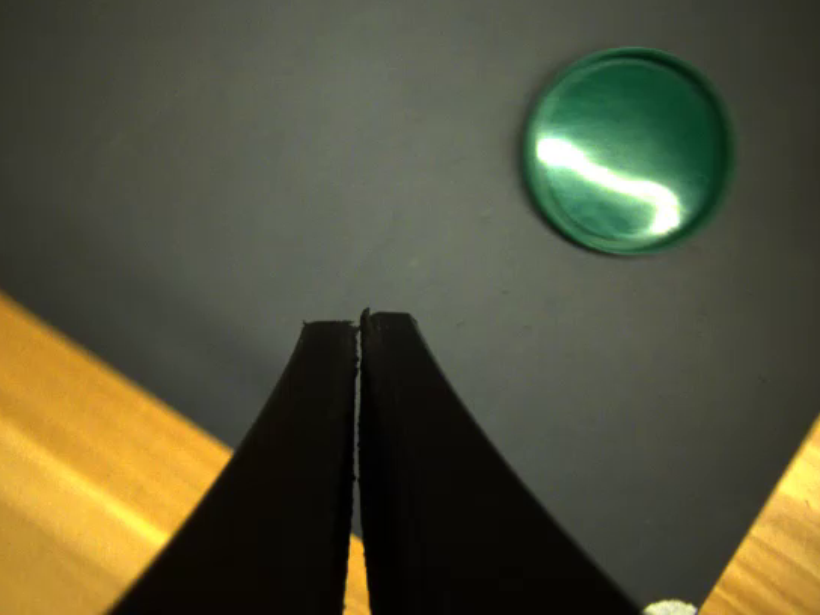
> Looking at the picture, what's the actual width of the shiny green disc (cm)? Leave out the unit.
7.8
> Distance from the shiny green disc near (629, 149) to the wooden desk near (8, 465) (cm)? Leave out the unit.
25.1
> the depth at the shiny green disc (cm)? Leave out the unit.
33.8
